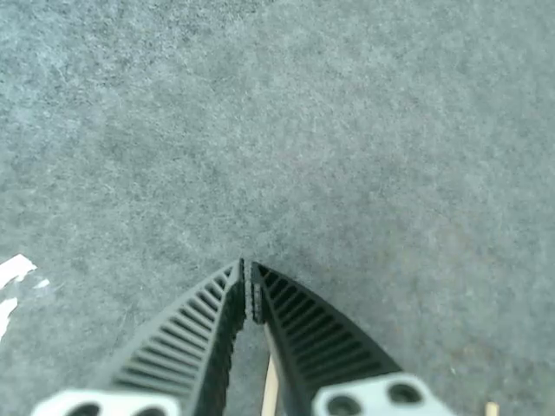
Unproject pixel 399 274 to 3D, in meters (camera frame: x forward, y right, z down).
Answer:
(0.197, 0.062, 0.033)

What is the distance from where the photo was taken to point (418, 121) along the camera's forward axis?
0.21m

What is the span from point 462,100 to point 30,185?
21.5 centimetres

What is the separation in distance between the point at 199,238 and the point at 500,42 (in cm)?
20.6

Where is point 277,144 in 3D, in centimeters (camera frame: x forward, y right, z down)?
(18.5, 0.1, -3.1)

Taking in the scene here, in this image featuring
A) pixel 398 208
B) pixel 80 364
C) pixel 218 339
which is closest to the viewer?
pixel 218 339

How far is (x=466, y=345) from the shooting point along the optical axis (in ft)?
0.67

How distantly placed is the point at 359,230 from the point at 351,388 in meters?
0.12

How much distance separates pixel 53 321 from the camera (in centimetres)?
15.2

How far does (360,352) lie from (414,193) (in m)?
0.13

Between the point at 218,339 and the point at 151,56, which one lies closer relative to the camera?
the point at 218,339

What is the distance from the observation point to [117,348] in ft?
0.52

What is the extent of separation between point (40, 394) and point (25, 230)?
6.3 cm

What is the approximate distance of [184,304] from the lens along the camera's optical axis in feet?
0.35

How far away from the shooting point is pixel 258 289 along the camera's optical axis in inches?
4.75

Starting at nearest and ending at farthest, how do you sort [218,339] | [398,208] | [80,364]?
1. [218,339]
2. [80,364]
3. [398,208]

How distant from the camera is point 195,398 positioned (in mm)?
77

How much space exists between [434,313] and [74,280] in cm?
16.8

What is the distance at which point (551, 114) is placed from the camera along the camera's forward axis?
0.23 metres

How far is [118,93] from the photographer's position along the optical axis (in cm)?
16.7

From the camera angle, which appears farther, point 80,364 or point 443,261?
point 443,261

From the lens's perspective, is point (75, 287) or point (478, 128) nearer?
point (75, 287)

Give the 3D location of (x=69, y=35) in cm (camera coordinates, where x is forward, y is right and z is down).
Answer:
(16.4, -8.6, -7.2)
